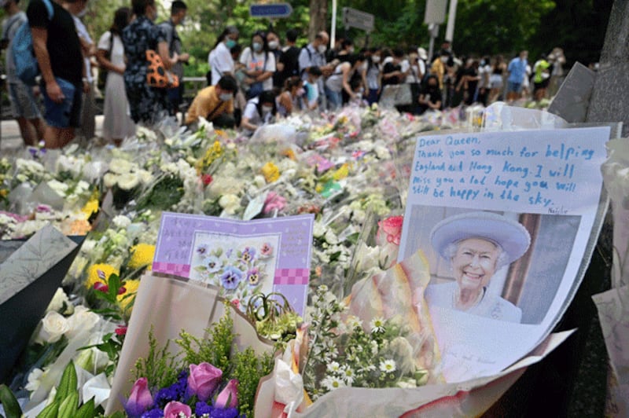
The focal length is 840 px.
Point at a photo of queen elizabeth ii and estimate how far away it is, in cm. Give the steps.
Location: (491, 260)
Edge pixels: (402, 246), (564, 269)
Size in the image = sqrt((564 - 402)**2 + (269 - 246)**2) = 164 px
True size ~ 17.7 cm
Depth = focal length * true size / size in the image = 840 * 17.7 / 164 = 90.7 cm
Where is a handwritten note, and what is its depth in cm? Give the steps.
Location: (509, 169)
Edge pixels: (412, 174), (599, 166)
Size in the image = sqrt((599 - 412)**2 + (174 - 166)**2) = 187 px
True size ~ 20.7 cm
Depth = focal length * true size / size in the image = 840 * 20.7 / 187 = 93.0 cm
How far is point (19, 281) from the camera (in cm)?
104.1
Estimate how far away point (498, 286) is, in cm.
89.8
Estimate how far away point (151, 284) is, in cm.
94.0
